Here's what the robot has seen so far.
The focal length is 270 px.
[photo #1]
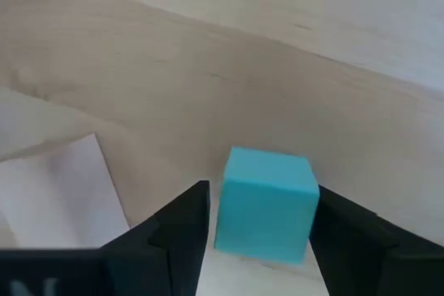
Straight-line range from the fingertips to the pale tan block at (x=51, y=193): 80 millimeters.
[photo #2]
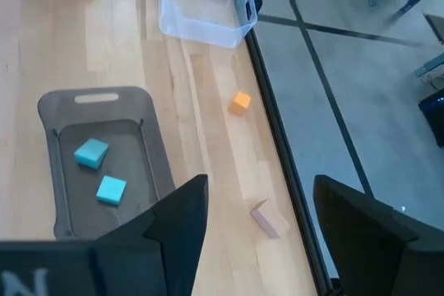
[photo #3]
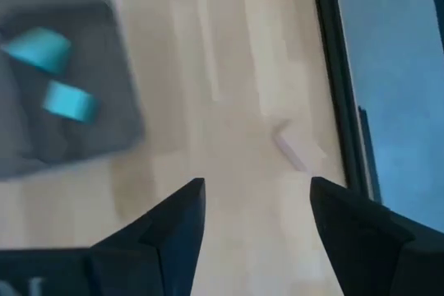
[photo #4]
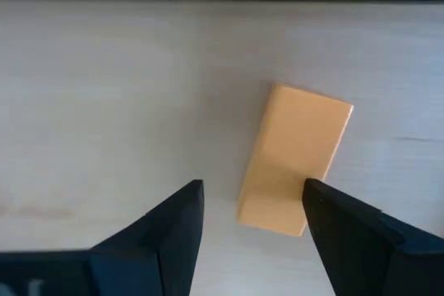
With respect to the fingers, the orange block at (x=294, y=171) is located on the right.
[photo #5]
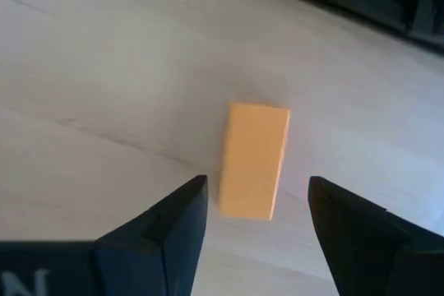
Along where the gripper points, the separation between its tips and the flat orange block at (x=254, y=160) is 35 millimeters.
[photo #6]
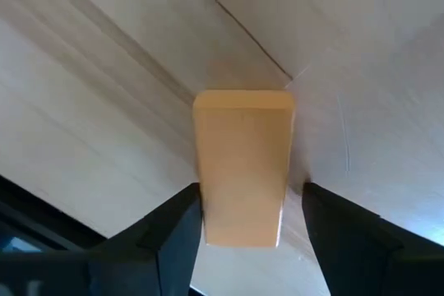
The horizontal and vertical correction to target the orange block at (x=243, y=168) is 7 millimeters left and 16 millimeters up.
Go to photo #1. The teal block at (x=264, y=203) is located 24 millimeters from the end effector's fingertips.
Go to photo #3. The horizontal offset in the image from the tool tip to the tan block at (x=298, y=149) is 68 millimeters right.
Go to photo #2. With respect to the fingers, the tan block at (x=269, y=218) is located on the right.
